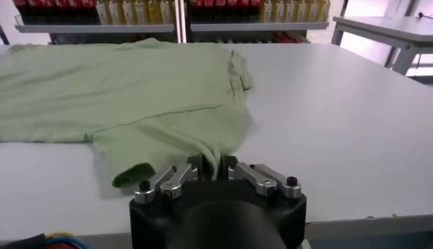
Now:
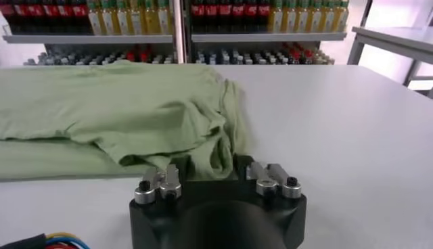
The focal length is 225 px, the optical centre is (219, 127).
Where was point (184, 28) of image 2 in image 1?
[183, 19]
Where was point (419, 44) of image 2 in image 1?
[383, 31]
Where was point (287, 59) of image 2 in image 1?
hidden
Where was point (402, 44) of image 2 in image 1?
[371, 31]
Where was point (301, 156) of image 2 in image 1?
[278, 94]
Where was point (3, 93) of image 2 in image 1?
[67, 63]
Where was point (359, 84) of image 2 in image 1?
[325, 57]
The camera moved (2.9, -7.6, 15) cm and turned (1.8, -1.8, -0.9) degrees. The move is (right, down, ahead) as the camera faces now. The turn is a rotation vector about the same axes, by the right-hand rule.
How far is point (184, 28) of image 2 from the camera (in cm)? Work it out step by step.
In image 1: (183, 19)
Lens distortion: small
Without the rotation = (183, 19) rotated by (-1.8, 1.8, 0.9) degrees = (192, 28)
Shift in x = 192 − 184 = 8 px, too small to triangulate
Estimated depth ≈ 113.2 cm
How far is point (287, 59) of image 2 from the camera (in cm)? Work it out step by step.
In image 1: hidden, so can't triangulate
Estimated depth ≈ 132.9 cm
